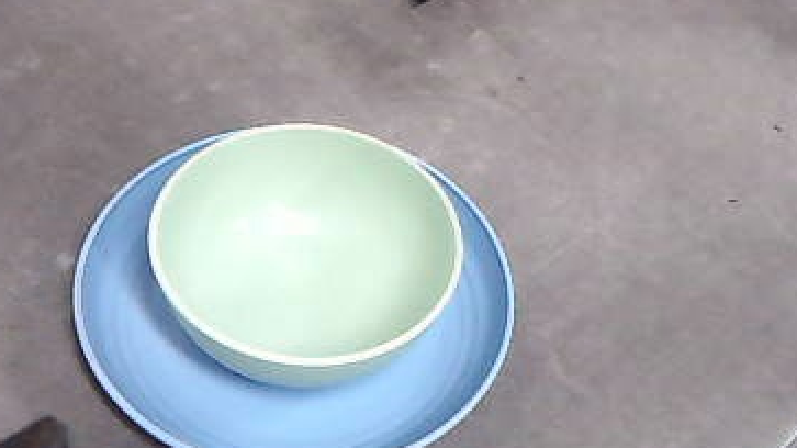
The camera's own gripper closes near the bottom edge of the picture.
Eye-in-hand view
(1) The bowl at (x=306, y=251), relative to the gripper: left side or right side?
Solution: left
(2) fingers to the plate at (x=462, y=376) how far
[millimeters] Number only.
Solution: 337
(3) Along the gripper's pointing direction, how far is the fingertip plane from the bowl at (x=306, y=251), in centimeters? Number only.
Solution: 35.8
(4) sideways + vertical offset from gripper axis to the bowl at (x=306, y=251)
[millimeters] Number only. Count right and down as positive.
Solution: -70, 129
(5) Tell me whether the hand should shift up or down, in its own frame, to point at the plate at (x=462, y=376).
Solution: down
